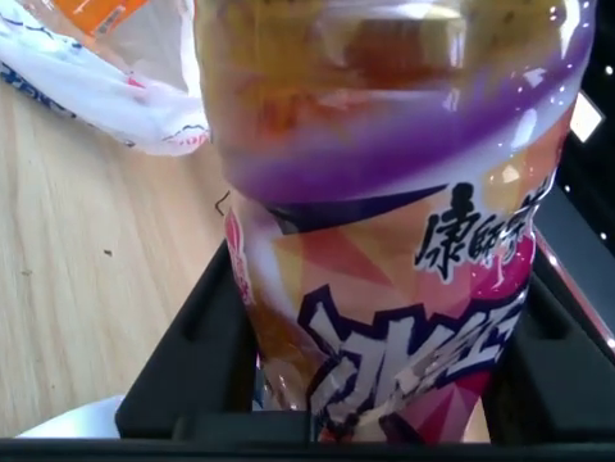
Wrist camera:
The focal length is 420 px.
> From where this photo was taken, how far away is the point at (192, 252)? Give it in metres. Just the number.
0.377
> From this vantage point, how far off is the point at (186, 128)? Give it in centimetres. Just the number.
33.0
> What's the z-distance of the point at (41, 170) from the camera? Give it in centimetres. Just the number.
25.1
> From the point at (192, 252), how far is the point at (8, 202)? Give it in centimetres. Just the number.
17.1
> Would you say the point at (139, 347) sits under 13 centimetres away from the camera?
no
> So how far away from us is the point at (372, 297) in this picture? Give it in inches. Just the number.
2.6
